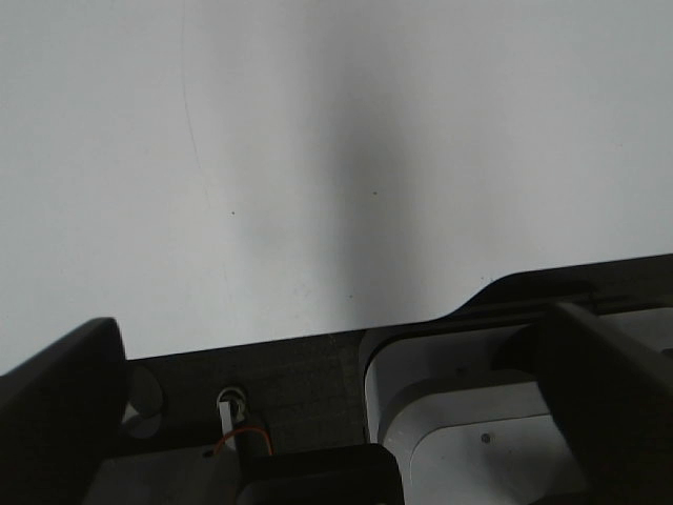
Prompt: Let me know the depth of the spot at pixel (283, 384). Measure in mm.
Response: 1229 mm from the camera.

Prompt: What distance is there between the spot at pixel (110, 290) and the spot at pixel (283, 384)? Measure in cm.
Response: The distance is about 97.6 cm.

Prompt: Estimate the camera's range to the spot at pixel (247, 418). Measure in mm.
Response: It's about 1234 mm away.

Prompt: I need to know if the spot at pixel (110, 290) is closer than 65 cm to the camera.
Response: yes

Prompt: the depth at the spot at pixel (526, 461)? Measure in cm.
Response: 50.6 cm.

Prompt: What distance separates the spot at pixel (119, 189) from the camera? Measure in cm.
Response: Depth: 30.7 cm.

